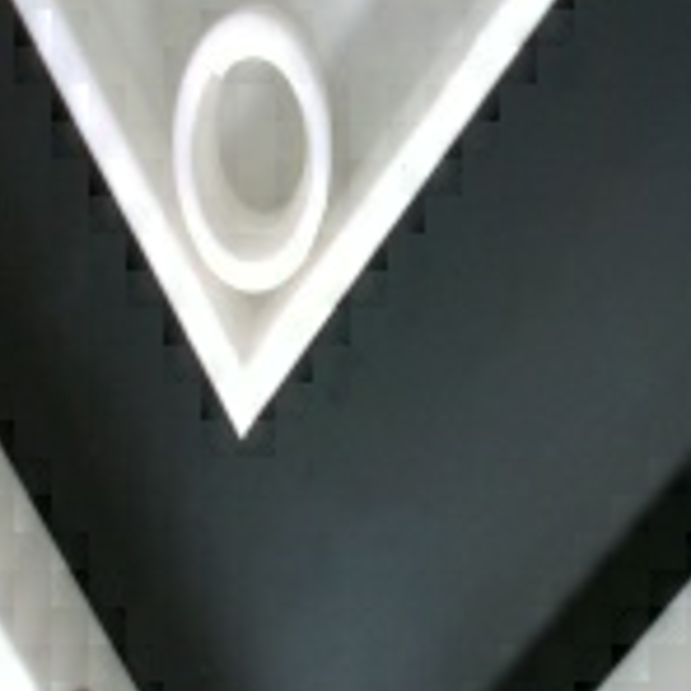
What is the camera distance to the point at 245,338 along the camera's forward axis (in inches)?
6.57

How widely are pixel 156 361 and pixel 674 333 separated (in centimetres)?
13.6

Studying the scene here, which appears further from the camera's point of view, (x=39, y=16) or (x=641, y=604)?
(x=641, y=604)

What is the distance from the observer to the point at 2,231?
0.607 ft

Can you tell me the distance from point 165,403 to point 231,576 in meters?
0.03

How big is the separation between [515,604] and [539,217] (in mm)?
61

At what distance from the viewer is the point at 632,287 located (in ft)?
0.63

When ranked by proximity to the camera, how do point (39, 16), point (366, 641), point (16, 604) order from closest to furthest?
point (39, 16) < point (16, 604) < point (366, 641)

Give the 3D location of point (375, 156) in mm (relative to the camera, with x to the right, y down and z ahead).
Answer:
(7, -26, 177)

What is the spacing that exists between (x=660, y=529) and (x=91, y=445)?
0.15 metres

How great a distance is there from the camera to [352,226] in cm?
15.9

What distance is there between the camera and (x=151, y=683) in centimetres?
20.5

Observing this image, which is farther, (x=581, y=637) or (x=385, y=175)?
(x=581, y=637)

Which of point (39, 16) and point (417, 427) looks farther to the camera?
point (417, 427)

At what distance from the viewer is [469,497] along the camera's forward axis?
199 millimetres

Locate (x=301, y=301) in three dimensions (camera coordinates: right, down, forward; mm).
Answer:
(-10, -5, 162)

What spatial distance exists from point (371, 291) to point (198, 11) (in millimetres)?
57

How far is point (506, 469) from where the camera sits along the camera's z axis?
198 millimetres

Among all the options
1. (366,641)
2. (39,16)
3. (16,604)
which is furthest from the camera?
(366,641)

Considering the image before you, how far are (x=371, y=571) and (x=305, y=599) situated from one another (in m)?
0.02

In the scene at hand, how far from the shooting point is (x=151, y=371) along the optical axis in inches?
7.54

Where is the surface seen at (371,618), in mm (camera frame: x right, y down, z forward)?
(7, 42, 201)

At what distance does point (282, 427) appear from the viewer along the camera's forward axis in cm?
19.4
